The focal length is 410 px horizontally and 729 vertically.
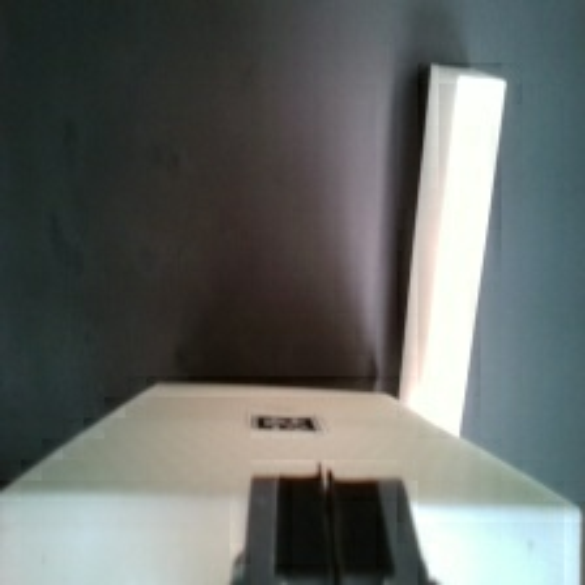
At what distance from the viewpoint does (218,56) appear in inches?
7.42

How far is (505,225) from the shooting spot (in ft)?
0.713

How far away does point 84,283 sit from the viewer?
20.4cm

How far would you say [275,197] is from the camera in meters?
0.204

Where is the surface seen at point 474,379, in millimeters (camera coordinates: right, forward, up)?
(100, 234, -29)

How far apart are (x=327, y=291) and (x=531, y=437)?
136 mm

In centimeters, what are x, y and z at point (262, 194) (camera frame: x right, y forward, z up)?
(-1.7, 20.3, 2.6)

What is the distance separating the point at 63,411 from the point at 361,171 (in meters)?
0.169

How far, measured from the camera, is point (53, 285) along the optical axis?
20.3cm

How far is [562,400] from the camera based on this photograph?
0.243m

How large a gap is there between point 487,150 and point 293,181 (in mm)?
87

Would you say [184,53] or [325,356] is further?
[325,356]

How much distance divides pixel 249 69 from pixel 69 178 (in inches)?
3.51

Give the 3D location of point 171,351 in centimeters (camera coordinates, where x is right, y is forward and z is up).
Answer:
(-6.5, 21.5, -1.9)

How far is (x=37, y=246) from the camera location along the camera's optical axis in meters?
0.199

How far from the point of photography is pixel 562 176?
0.704ft

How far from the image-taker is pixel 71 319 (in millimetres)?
208

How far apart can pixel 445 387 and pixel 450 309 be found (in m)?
0.023

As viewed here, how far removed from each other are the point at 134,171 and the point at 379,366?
0.454ft
